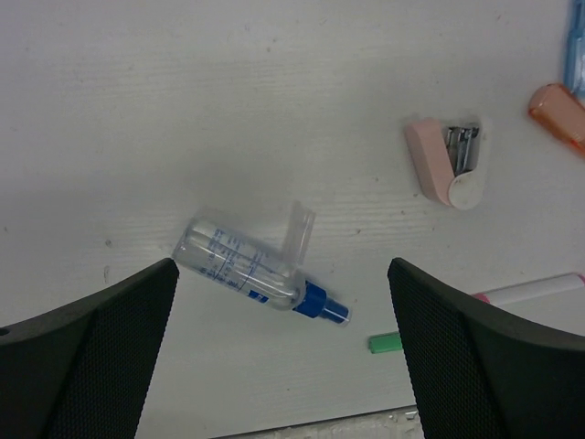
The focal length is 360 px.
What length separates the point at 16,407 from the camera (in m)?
0.066

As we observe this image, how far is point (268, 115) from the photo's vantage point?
0.235m

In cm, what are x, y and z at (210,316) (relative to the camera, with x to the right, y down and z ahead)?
(-6.4, 6.9, 26.1)

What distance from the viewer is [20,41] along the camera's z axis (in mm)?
203

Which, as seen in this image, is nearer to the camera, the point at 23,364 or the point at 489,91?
the point at 23,364

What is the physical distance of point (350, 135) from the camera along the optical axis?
24.7 centimetres

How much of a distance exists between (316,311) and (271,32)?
185 mm

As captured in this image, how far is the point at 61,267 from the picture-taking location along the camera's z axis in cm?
23.6

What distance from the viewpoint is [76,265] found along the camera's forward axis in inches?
9.34

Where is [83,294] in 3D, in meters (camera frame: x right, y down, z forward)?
(-0.147, 0.049, 0.243)

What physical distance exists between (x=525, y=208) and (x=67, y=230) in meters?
0.337

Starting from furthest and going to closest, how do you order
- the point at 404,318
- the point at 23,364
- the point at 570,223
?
the point at 570,223, the point at 404,318, the point at 23,364

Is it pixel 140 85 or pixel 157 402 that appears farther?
pixel 157 402

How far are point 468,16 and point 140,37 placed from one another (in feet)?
0.705

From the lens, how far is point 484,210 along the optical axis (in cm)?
27.7

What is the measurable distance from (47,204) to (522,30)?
0.342m

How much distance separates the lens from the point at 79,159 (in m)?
0.222

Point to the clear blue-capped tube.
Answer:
(247, 267)
